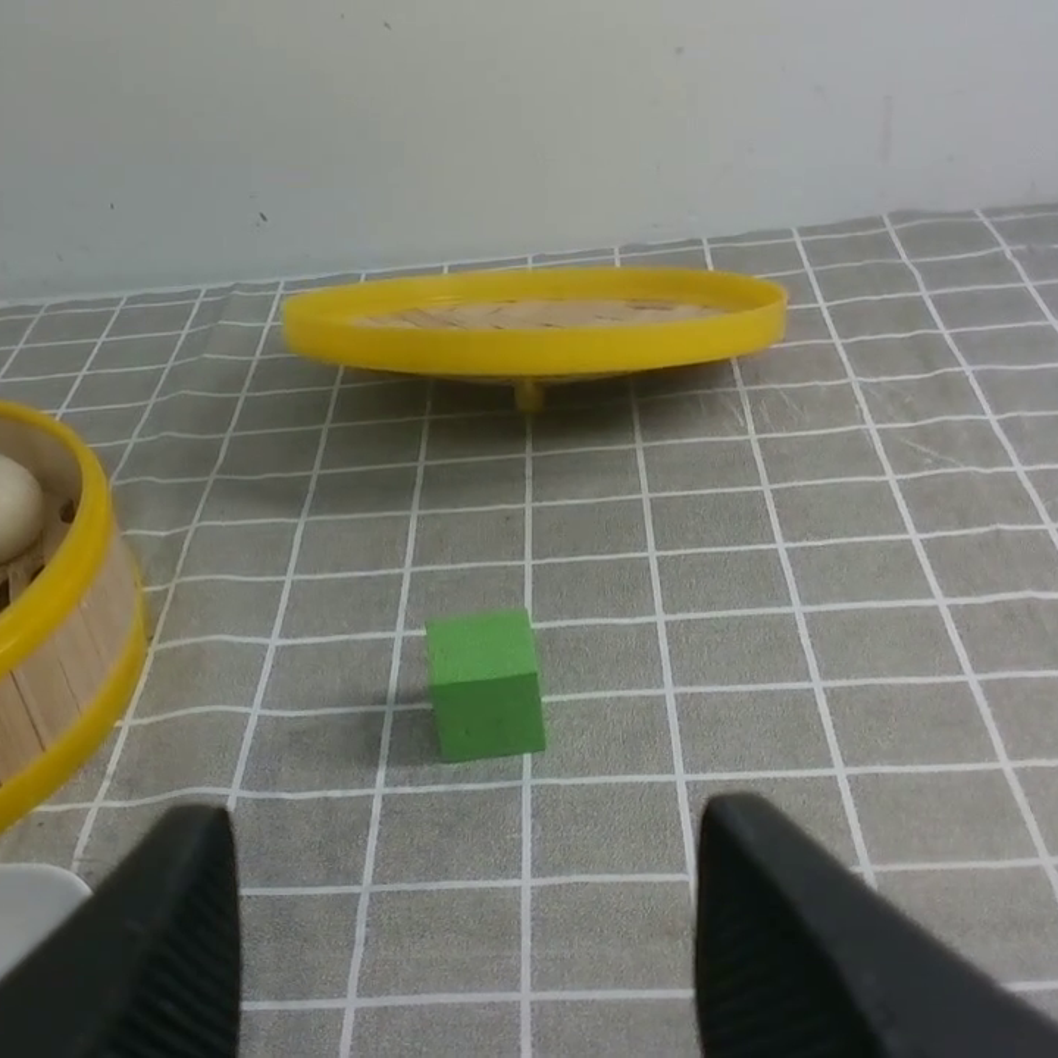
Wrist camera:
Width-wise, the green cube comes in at 1.4 in.
